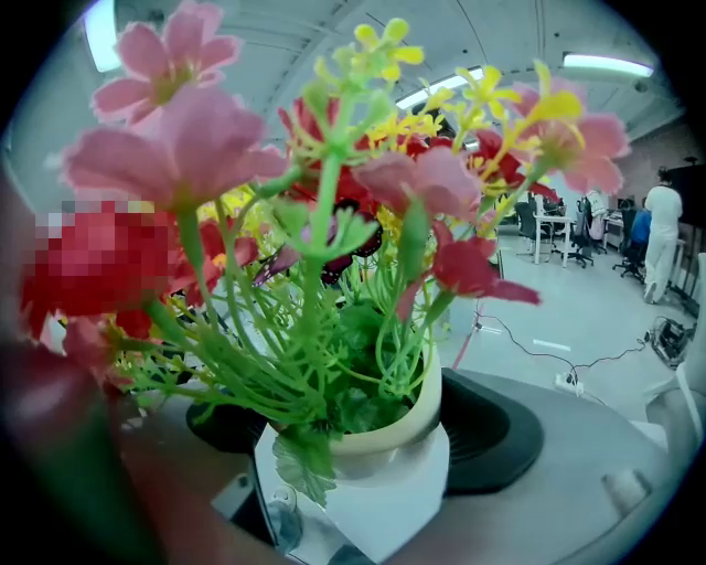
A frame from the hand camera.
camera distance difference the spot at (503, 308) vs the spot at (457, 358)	0.29 m
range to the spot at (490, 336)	1.02 m
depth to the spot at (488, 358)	0.86 m
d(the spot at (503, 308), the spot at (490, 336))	0.47 m
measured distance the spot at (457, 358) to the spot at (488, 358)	0.21 m
